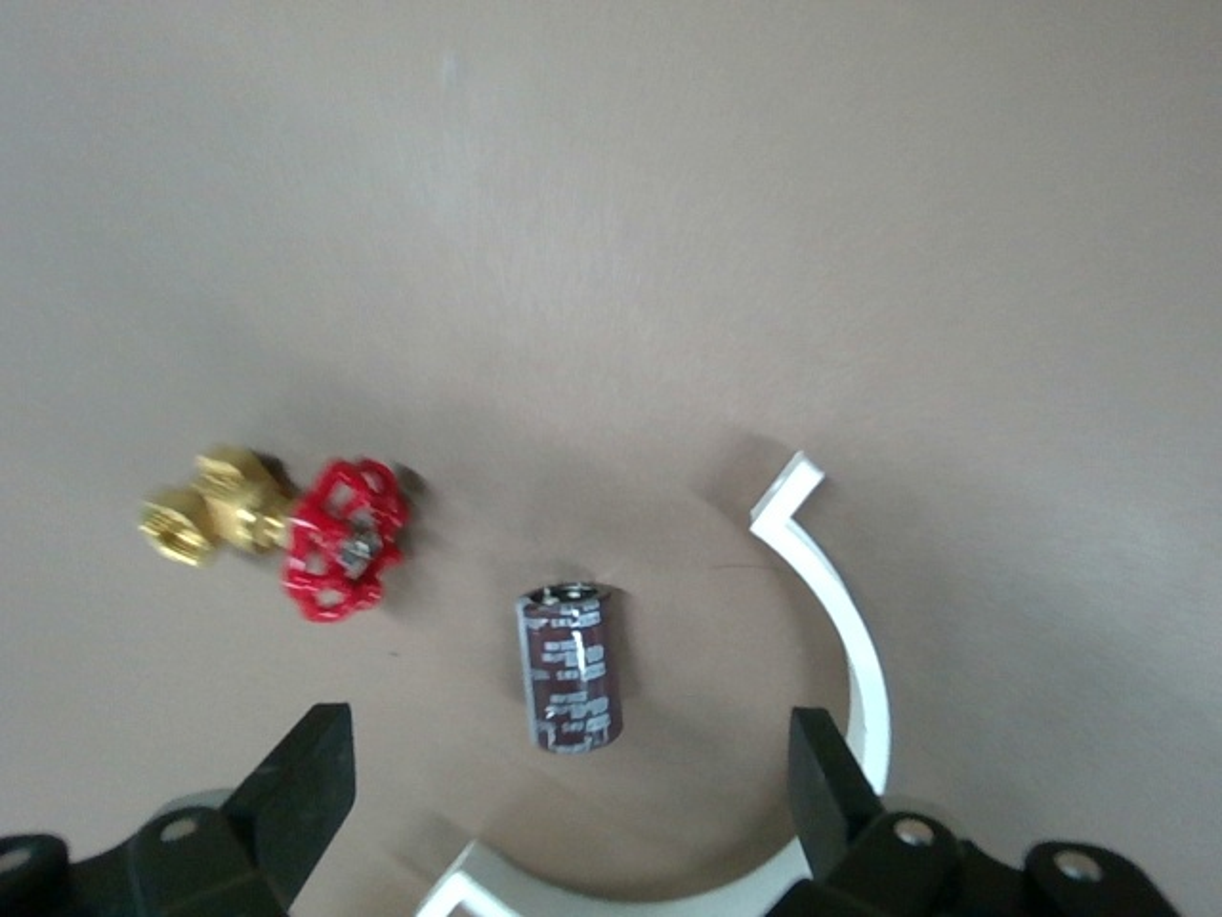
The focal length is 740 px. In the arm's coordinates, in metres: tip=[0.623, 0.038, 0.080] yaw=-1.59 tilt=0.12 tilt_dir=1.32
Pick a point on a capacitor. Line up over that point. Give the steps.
Capacitor: pixel (569, 669)
Going straight down, the gripper lands at: (607, 657)
Error right in the image ≈ -0.011 m
Error up in the image ≈ -0.002 m
Image right, in the arm's axes = (cos(yaw), sin(yaw)) = (cos(-1.59), sin(-1.59)) = (-0.019, -1.000)
Image up, in the arm's axes = (-sin(yaw), cos(yaw)) = (1.000, -0.019)
Move = error right * image right + error up * image up = -0.011 * (-0.019, -1.000) + (-0.002) * (1.000, -0.019) = (-0.002, 0.011) m
Goal = tip + move = (0.623, 0.038) + (-0.002, 0.011) = (0.621, 0.049) m
Distance to move = sqrt((-0.002)^2 + 0.011^2) = 0.011 m
Lined up to begin with (within 0.02 m)? 0.011 < 0.02, so yes
